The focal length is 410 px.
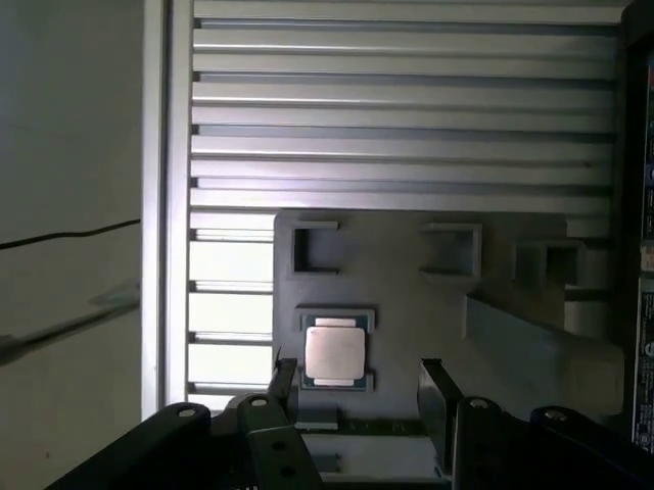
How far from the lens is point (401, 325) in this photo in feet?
0.99

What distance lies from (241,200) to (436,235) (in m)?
0.15

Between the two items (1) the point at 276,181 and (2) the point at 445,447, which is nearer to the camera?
(2) the point at 445,447

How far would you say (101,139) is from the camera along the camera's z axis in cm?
113.6

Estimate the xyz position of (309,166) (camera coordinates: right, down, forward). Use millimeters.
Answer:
(-14, -62, 304)

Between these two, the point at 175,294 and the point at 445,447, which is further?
the point at 175,294

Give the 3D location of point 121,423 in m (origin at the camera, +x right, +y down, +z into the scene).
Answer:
(-0.603, 0.505, 1.165)

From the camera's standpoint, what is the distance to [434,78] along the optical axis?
0.30m

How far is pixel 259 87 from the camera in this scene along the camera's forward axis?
30.3cm

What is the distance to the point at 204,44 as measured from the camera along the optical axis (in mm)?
302

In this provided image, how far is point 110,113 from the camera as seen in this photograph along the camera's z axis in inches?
44.65

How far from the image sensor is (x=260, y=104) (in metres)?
0.30

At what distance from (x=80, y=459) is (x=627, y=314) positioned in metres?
1.42

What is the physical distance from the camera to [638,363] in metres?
0.28

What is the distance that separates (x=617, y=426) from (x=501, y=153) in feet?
0.72

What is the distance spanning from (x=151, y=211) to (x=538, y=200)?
292 millimetres

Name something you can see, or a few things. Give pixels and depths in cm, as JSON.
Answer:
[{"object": "cpu", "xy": [334, 354], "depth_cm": 28.7}]
